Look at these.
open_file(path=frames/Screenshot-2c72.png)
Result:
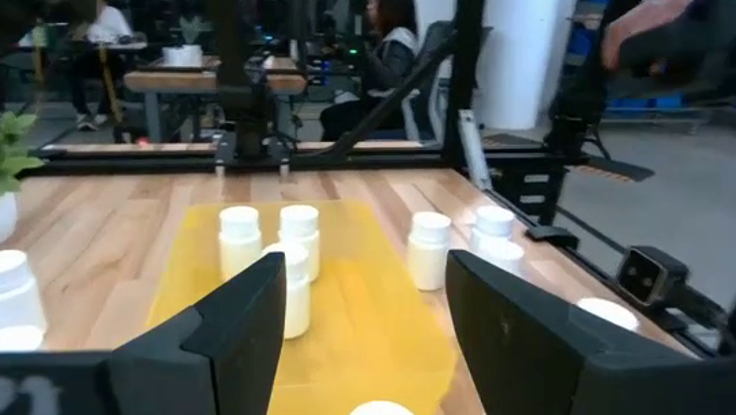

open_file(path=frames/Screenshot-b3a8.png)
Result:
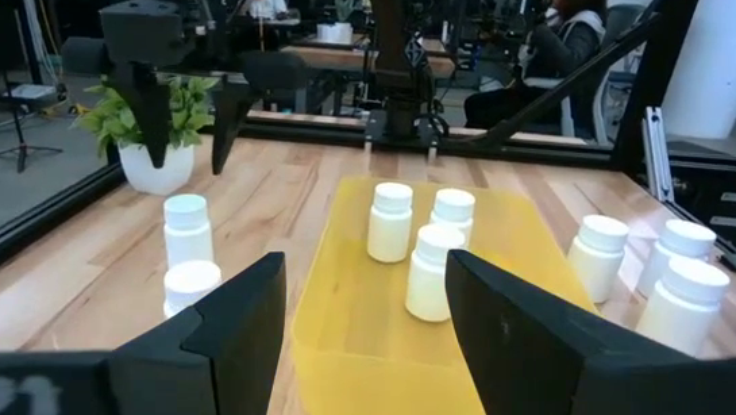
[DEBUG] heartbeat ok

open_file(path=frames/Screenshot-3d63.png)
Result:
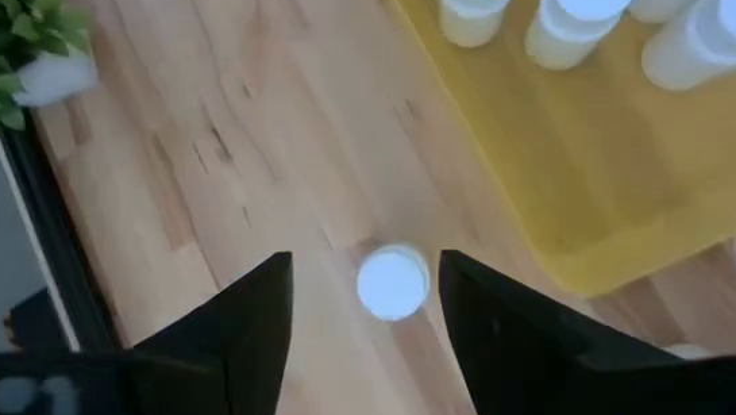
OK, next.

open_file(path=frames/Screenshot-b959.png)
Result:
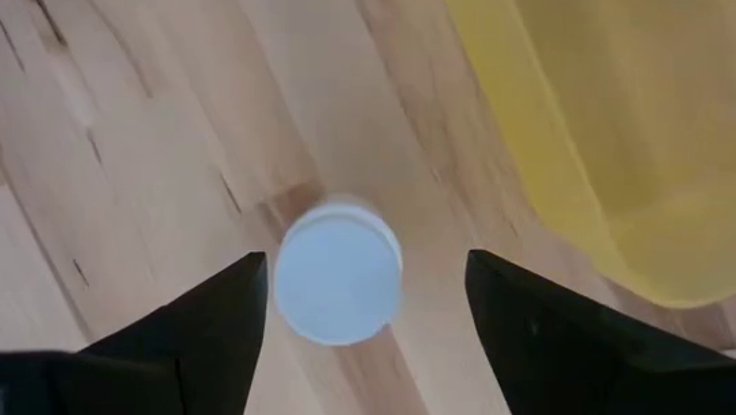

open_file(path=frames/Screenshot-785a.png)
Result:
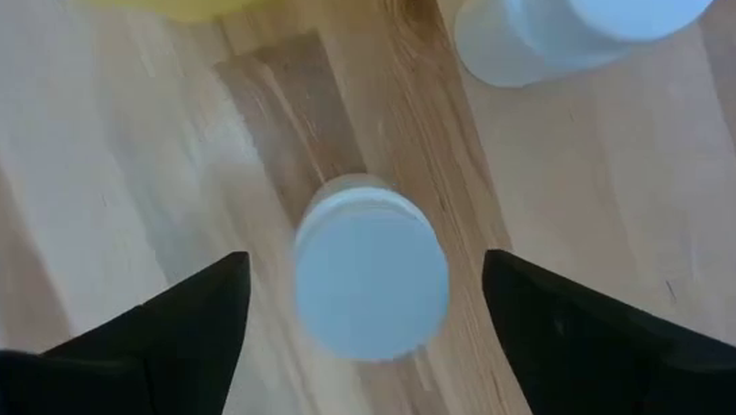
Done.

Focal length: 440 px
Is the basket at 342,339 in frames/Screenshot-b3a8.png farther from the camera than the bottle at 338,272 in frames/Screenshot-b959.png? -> Yes.
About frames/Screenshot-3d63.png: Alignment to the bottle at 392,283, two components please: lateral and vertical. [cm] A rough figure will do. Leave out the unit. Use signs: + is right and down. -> (2, 7)
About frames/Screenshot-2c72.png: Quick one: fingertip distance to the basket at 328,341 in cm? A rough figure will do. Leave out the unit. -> 27
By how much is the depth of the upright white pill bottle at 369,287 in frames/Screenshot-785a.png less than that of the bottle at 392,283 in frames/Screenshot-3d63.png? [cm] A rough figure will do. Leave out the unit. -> 13
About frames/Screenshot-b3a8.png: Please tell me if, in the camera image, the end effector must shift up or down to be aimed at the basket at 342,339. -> down
